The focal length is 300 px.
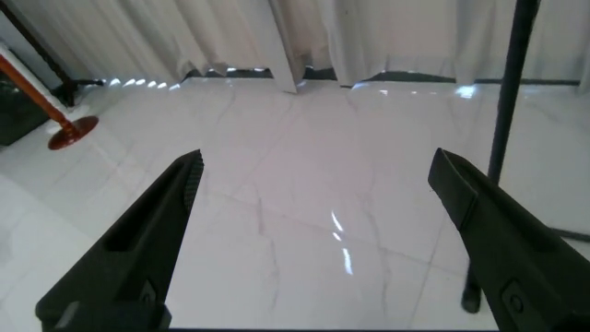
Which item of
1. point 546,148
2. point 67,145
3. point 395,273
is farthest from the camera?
point 67,145

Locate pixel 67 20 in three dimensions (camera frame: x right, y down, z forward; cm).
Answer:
(-180.8, -118.2, 234.2)

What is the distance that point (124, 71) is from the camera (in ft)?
8.470

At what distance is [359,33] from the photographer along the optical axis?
142.9 centimetres

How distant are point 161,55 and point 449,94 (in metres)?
1.949

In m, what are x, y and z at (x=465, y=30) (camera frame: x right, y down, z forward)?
(0.690, -0.558, 1.196)

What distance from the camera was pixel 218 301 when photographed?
0.960 meters

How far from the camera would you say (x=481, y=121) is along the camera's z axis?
117.5cm

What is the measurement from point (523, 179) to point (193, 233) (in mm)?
1180

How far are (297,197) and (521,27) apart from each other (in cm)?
88.4

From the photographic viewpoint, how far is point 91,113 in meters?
2.470

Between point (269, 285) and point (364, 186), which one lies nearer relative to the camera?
point (269, 285)

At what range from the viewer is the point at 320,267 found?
94.9 cm

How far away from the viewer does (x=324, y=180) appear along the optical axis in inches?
47.53

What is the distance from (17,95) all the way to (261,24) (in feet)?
7.622

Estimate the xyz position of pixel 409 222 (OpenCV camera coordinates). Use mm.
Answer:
(375, 176, 971)

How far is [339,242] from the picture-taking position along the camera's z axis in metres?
0.993

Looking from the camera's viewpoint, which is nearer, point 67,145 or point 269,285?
point 269,285

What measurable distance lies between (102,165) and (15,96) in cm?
141.8

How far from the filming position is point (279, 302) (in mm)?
906

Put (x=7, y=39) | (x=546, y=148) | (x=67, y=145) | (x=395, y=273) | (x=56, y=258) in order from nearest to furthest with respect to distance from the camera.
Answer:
1. (x=395, y=273)
2. (x=546, y=148)
3. (x=56, y=258)
4. (x=67, y=145)
5. (x=7, y=39)

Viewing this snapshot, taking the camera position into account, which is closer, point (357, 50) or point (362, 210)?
point (362, 210)

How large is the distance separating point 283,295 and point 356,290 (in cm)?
22.2
